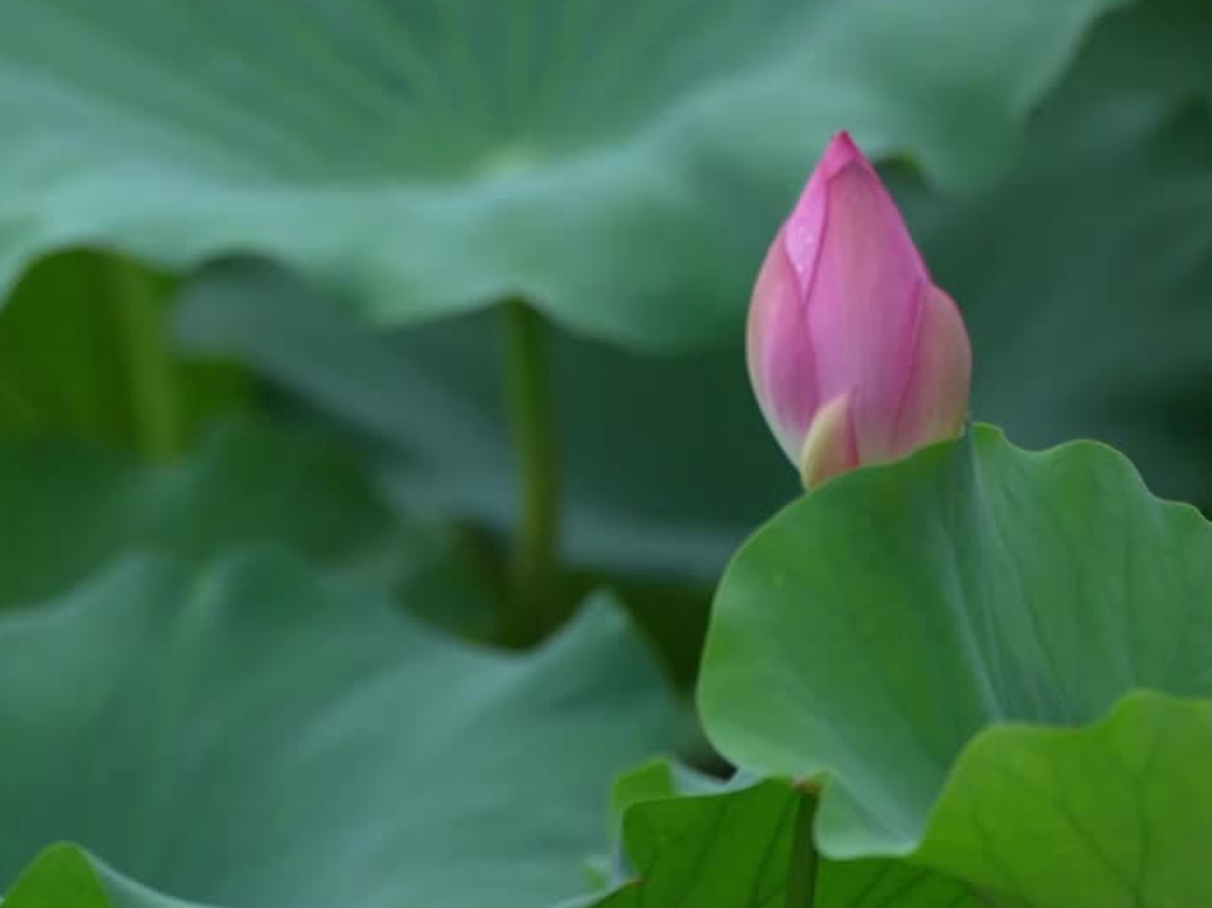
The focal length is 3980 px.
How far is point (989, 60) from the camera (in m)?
1.744
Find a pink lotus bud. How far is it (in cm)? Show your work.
Pixel: (853, 330)
Endpoints: (830, 142), (871, 459)
Apparent size = √((871 − 830)² + (459 − 142)²) = 320 px
True size ≈ 9.8 cm
Depth = focal length × true size / apparent size = 3980 × 9.8 / 320 = 121.9 cm
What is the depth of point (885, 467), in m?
1.204
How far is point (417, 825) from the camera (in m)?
1.578
